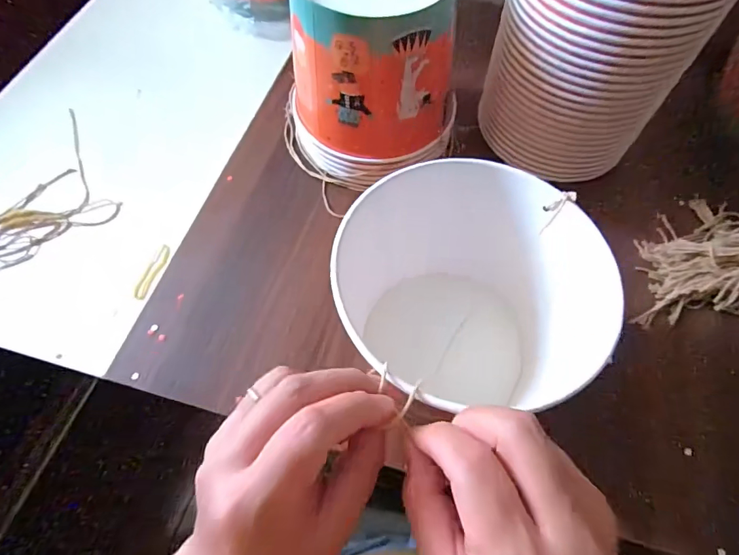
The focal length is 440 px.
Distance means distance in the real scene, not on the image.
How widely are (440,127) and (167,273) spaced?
0.29m

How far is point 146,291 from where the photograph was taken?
39.9cm

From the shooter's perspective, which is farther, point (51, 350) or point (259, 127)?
point (259, 127)

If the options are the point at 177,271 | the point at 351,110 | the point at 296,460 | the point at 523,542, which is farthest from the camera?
the point at 177,271

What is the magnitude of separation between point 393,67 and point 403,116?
45 millimetres

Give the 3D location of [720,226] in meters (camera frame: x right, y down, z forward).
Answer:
(0.339, -0.050, 0.401)

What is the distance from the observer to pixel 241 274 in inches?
16.17

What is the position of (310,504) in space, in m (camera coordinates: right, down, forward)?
(-0.023, 0.089, 0.181)

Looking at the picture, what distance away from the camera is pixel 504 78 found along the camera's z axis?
0.41 meters

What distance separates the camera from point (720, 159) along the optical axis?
42.4cm

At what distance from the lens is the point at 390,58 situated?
322 mm

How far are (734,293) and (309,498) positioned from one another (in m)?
0.39

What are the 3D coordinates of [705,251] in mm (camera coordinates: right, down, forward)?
(295, -23, 366)

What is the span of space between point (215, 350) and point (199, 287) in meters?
0.06

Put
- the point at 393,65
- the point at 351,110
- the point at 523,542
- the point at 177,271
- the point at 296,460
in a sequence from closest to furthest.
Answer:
the point at 523,542 < the point at 296,460 < the point at 393,65 < the point at 351,110 < the point at 177,271

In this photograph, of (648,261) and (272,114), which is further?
(272,114)

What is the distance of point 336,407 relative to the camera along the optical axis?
0.18 metres

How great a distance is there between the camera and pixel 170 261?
0.41 meters

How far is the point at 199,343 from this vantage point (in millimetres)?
384

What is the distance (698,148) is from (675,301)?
0.610ft

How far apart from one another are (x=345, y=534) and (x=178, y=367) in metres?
0.23

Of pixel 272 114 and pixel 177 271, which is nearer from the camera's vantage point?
pixel 177 271

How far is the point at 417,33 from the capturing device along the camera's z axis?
0.31m
